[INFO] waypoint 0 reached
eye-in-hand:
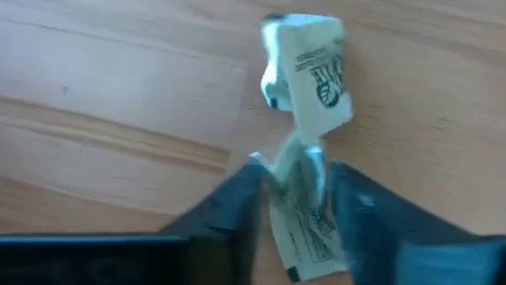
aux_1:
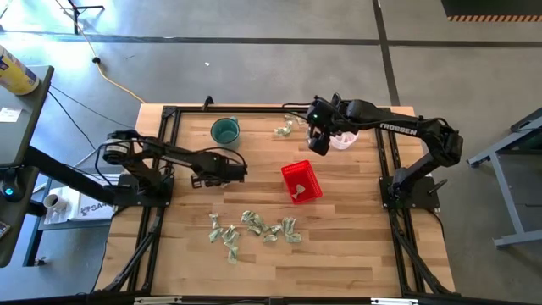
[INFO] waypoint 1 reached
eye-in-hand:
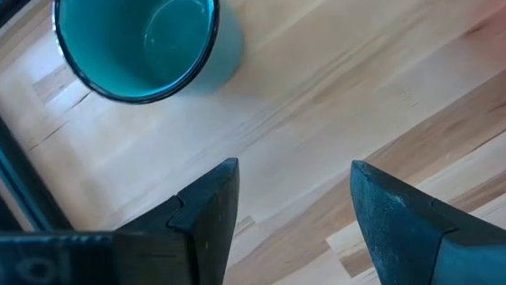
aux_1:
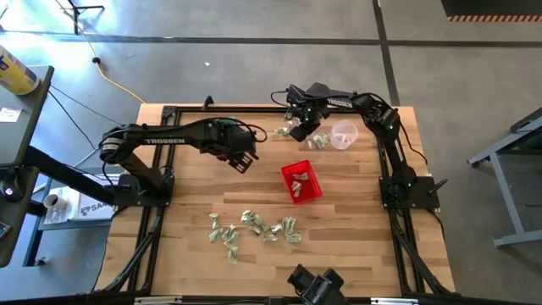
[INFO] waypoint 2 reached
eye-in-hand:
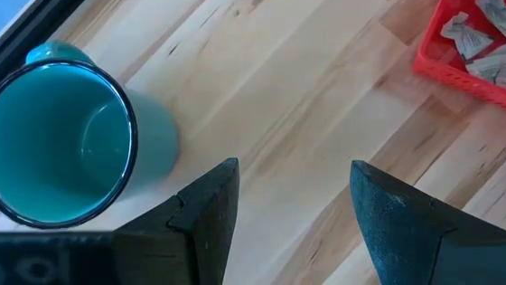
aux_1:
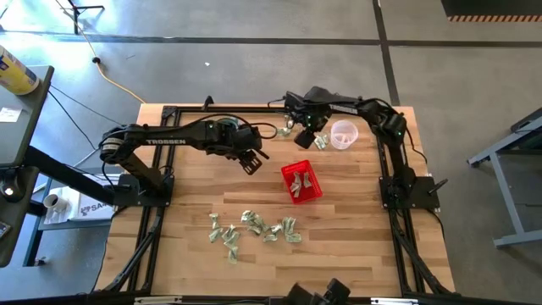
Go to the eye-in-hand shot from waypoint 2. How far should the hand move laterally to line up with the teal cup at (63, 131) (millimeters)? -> I'd say 191 mm to the left.
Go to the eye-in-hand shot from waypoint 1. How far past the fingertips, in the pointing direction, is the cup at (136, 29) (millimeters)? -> Around 172 mm forward.
